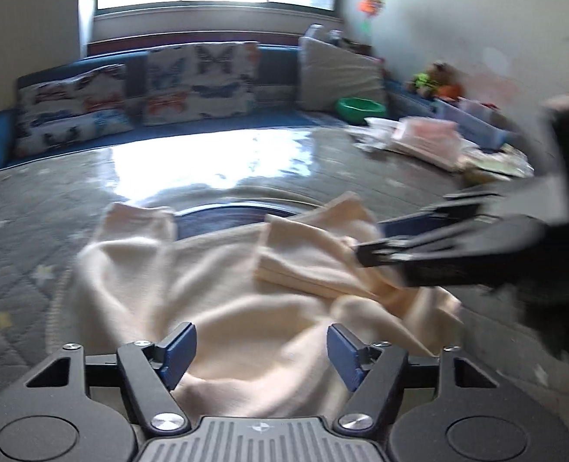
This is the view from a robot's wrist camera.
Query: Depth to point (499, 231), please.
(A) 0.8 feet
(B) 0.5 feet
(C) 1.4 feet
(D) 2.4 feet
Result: (B)
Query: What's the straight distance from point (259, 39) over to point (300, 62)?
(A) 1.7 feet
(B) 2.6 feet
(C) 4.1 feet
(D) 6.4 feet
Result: (A)
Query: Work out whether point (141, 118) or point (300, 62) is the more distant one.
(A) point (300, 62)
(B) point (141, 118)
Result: (A)
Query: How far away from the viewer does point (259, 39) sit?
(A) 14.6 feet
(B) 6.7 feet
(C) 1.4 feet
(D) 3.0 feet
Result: (B)
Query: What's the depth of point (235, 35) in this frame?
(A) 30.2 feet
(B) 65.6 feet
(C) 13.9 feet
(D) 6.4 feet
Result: (D)
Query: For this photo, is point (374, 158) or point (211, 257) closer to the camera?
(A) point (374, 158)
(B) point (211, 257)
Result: (B)
